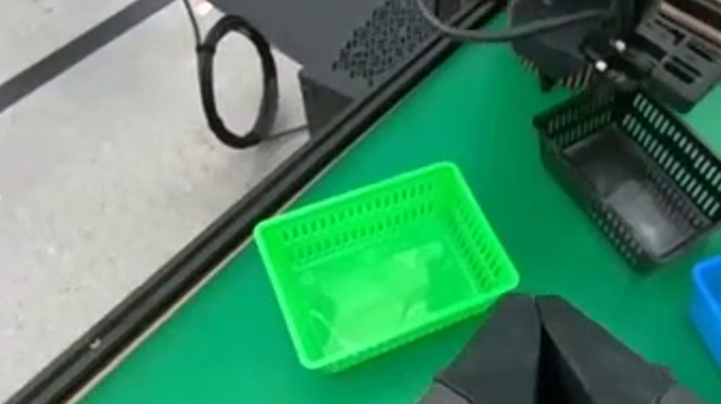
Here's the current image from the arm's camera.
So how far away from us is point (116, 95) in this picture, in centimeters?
about 173.6 cm
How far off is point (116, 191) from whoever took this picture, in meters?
about 1.596 m
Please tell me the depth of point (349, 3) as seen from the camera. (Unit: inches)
about 71.8 in
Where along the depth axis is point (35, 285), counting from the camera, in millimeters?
about 1489 mm
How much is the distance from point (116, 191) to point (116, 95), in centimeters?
about 27.1 cm
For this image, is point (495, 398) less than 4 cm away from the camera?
no
